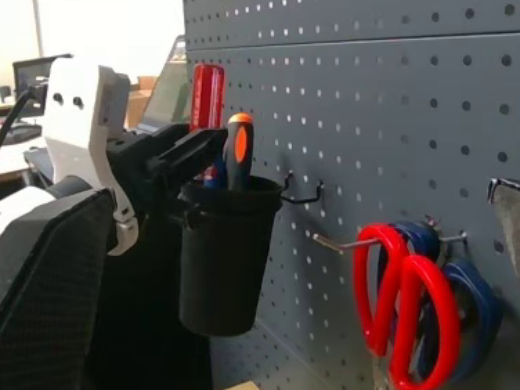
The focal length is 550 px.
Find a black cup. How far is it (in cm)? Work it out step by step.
Position in the image: (228, 224)
Edge pixels: (182, 255), (266, 257)
Size in the image = √((266 − 182)² + (257 − 255)²) = 84 px
Actual size ≈ 6.6 cm
Depth = focal length × actual size ÷ size in the image = 550 × 6.6 ÷ 84 = 43.2 cm
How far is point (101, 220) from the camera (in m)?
0.10
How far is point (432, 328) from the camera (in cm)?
28.0
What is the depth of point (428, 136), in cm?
30.6
